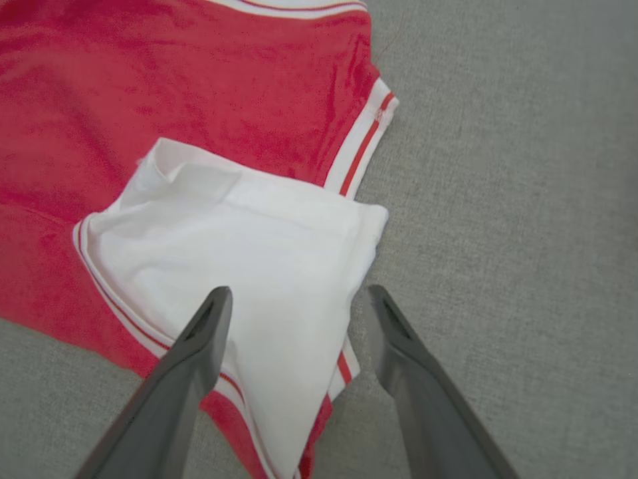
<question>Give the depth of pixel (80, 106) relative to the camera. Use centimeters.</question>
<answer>18.0cm.</answer>
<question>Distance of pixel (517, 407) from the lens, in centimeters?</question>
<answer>14.4cm.</answer>
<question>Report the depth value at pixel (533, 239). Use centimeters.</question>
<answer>16.8cm.</answer>
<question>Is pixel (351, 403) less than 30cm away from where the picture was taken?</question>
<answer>Yep.</answer>
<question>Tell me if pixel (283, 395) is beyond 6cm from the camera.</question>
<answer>Yep.</answer>
